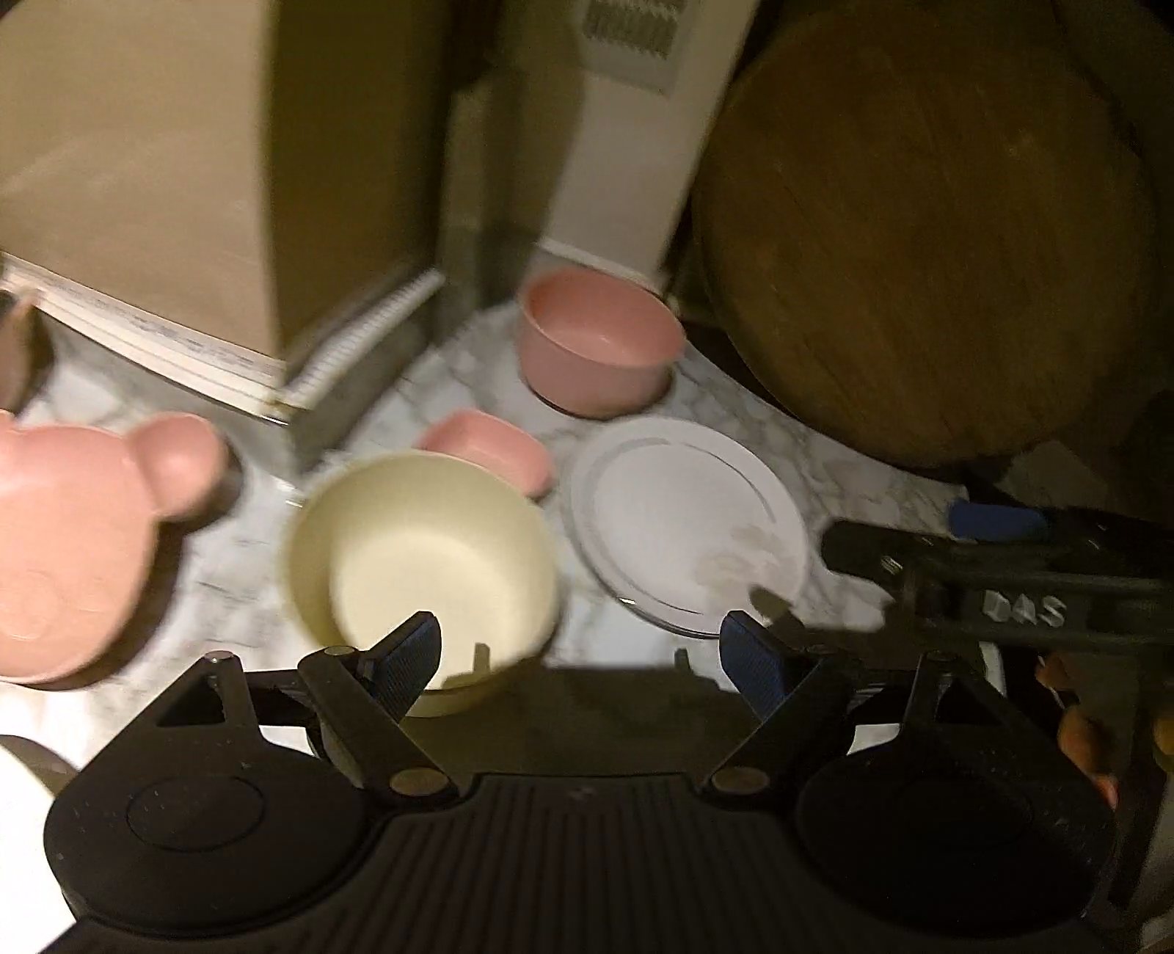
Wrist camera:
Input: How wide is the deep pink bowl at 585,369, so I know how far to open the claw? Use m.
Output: 0.103 meters
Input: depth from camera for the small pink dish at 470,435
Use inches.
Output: 13.0 inches
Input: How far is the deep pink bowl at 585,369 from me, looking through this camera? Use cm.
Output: 33.2 centimeters
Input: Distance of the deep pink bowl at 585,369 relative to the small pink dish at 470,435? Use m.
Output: 0.081 meters
